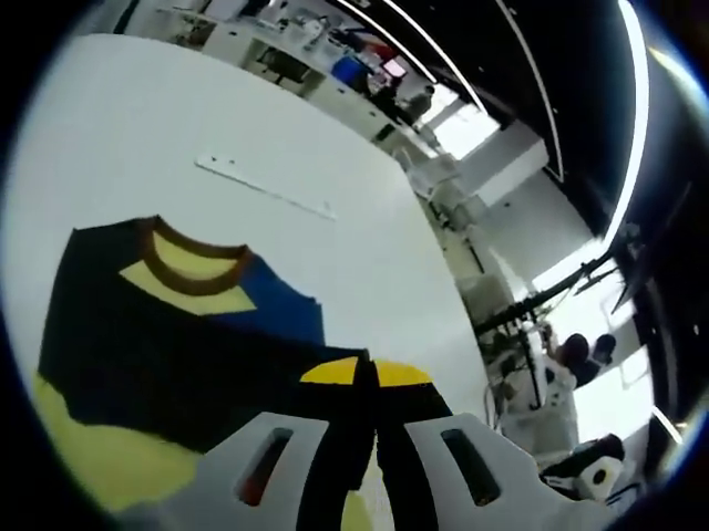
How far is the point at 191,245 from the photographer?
0.688ft

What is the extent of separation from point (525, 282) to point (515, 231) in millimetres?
1010

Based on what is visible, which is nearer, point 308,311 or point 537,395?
point 308,311

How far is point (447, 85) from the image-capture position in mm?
5341

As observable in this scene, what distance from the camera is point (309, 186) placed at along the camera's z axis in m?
0.44

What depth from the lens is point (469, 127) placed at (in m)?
4.87

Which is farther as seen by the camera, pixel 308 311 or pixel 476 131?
pixel 476 131

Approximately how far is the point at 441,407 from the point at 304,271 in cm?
27.9

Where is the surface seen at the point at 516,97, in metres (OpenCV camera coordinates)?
(2.707, -2.884, 2.741)

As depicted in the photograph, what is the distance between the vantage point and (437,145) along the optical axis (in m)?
4.28

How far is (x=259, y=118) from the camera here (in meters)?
0.45

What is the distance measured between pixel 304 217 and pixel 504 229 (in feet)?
15.33

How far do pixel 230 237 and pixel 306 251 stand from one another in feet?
0.38

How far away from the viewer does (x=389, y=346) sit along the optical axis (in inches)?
13.91

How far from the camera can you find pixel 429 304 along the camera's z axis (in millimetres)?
517

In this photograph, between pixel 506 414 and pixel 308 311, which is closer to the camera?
pixel 308 311

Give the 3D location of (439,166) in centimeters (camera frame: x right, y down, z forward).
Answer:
(75.8, -94.9, 216.2)
